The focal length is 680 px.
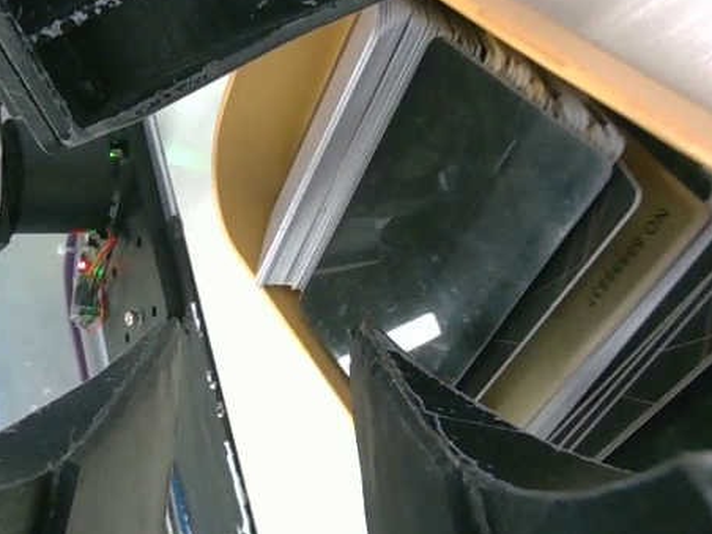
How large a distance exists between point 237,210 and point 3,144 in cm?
17.6

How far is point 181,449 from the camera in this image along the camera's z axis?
341 millimetres

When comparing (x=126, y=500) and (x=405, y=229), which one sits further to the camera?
(x=405, y=229)

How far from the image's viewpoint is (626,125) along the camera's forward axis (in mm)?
130

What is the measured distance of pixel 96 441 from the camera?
0.078m

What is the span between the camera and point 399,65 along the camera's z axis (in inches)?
6.30

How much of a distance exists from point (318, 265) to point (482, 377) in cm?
5.7

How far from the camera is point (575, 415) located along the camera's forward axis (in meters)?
0.143

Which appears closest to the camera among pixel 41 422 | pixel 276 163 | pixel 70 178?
pixel 41 422

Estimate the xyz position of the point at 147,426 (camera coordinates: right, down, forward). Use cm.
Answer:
(-3.1, 2.4, 9.8)

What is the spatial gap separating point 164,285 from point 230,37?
21.2cm

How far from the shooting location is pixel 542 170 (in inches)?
5.37

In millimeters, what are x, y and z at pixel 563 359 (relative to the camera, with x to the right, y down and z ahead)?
(40, 18, 141)

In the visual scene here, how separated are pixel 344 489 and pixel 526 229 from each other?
145 mm

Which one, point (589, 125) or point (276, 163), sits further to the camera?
point (276, 163)

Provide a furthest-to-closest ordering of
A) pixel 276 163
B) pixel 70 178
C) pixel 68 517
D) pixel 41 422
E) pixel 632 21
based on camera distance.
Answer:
pixel 70 178
pixel 276 163
pixel 632 21
pixel 41 422
pixel 68 517

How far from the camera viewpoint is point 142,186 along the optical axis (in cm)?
35.0

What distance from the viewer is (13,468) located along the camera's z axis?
67mm

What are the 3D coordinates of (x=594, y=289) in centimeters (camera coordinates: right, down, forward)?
(4.4, 0.4, 13.5)

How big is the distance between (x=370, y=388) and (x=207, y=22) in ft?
0.283

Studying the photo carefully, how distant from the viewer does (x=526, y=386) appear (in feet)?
0.478

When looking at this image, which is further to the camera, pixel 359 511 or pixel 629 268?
pixel 359 511

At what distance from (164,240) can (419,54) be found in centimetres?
22.4
